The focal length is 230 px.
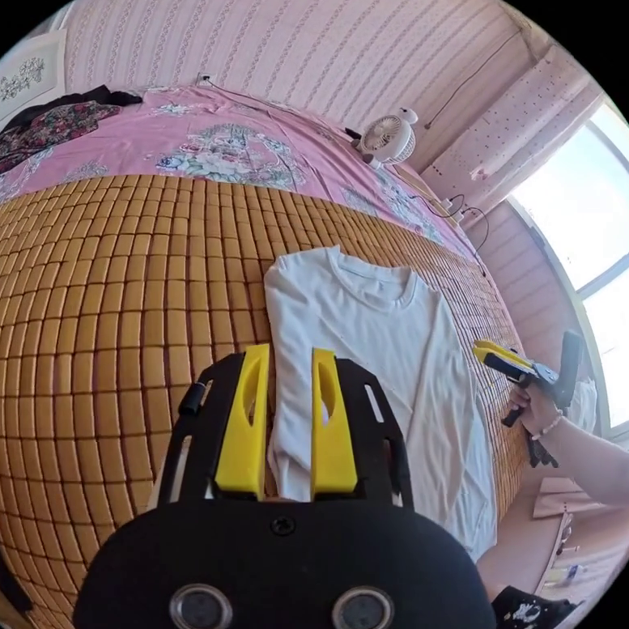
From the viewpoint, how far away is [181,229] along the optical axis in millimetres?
271

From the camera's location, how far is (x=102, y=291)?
0.18 metres

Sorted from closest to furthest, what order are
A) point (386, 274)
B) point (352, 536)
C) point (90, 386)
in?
point (352, 536)
point (90, 386)
point (386, 274)

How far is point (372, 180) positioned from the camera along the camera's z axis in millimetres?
731

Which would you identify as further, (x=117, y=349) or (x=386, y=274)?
(x=386, y=274)

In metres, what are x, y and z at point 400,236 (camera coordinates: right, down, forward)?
(0.229, -0.209, 0.577)

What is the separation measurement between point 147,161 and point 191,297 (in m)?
0.35

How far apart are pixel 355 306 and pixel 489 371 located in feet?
1.55

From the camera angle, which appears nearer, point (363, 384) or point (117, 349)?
point (363, 384)

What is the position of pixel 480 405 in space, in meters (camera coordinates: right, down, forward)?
(0.369, 0.182, 0.400)

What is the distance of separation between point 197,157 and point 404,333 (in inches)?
21.22

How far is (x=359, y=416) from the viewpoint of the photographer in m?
0.08

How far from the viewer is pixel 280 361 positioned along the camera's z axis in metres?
0.24

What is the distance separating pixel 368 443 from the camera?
6.8 centimetres

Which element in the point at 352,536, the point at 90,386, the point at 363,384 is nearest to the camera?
the point at 352,536

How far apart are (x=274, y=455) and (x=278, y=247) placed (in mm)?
278

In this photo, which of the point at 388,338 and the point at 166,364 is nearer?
the point at 166,364

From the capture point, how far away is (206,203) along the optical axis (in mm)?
319

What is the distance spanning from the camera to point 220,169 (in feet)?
1.28

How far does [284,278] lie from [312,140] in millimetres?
718

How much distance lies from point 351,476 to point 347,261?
0.36m

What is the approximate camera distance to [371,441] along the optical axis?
0.07 m

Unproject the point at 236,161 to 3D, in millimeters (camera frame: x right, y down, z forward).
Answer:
(-161, -346, 431)
